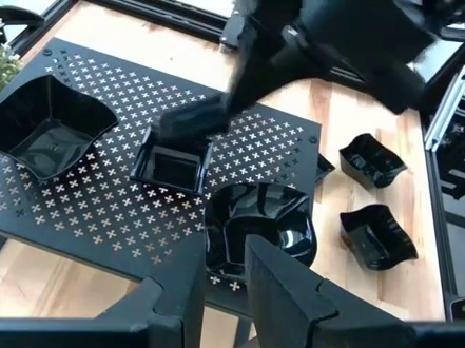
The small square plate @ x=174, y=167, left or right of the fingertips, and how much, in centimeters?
It comes to 3.3cm left.
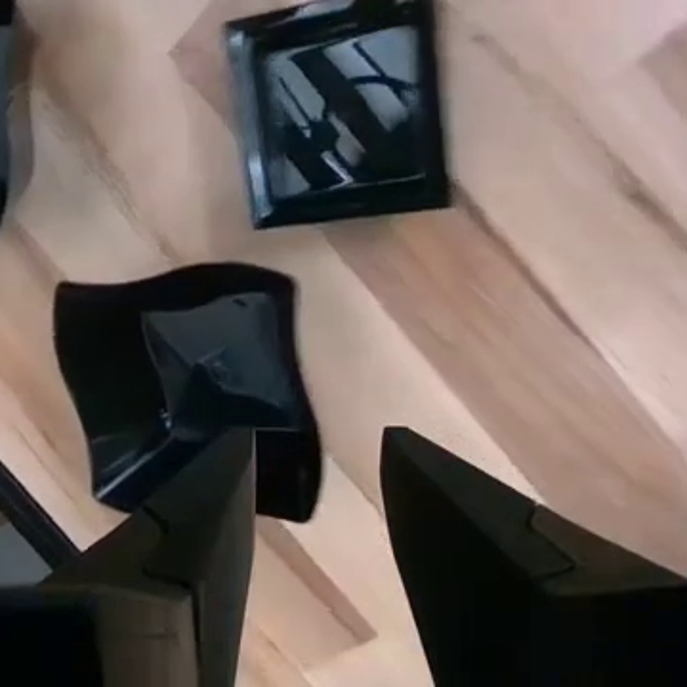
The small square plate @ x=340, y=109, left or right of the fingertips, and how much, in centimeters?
It comes to 1.2cm right.
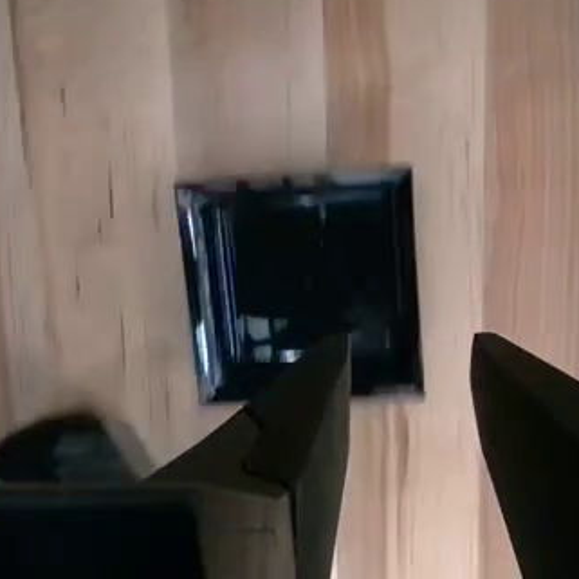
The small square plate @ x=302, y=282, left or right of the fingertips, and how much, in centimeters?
It comes to 2.9cm left.
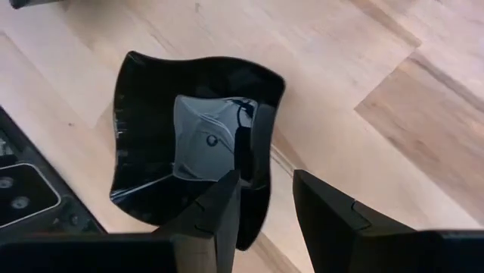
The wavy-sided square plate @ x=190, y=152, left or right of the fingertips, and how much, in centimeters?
It comes to 4.3cm left.
